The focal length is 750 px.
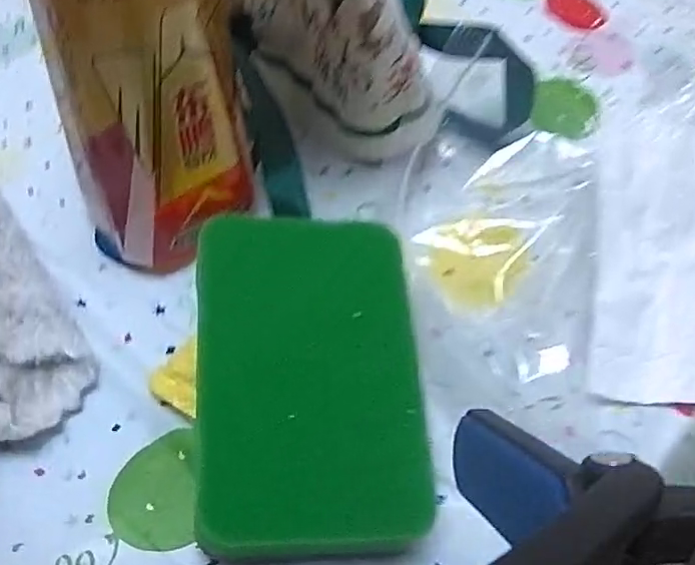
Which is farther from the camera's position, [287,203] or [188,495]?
[287,203]

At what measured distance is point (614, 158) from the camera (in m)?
0.28

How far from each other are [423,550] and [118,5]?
0.19 meters

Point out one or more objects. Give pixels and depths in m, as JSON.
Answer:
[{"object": "green sponge", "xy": [306, 369], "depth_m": 0.218}]

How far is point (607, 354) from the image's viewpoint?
0.850ft

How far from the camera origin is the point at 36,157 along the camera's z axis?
33.7cm

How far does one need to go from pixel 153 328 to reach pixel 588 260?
6.57 inches

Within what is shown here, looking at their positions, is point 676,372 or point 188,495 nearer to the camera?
point 188,495

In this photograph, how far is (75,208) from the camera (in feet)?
1.03

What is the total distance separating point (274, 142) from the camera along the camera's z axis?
31.4cm

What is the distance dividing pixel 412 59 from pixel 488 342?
111 millimetres

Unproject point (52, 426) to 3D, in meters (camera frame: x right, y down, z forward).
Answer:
(-0.102, 0.052, 0.245)

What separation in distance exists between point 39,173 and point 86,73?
12.5 centimetres

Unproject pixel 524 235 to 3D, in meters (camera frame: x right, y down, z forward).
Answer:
(0.072, -0.018, 0.297)

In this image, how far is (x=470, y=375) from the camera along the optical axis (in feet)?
0.85

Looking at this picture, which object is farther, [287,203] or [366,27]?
[287,203]

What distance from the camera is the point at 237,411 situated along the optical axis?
0.21 m

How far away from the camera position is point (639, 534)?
0.301ft
